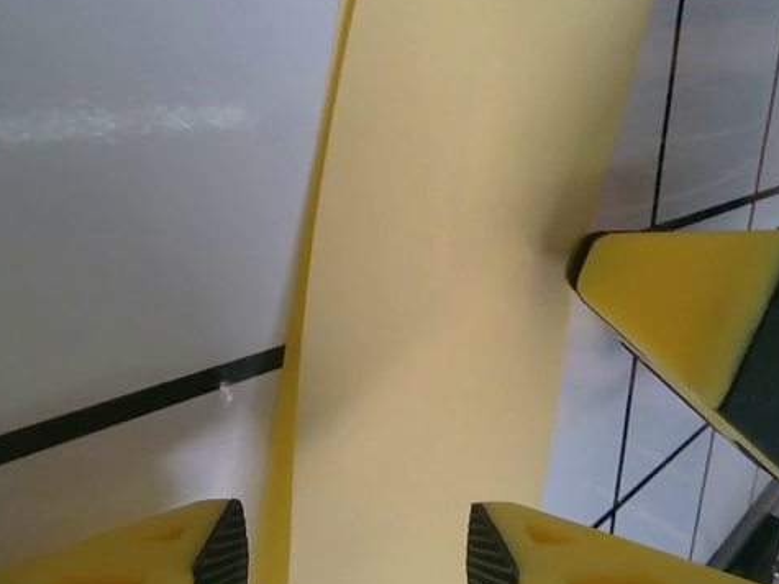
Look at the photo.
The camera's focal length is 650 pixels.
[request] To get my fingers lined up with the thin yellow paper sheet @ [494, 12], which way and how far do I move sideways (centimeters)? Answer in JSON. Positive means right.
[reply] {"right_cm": 2.7}
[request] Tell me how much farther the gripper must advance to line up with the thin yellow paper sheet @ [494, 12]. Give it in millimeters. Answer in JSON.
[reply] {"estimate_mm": 68}
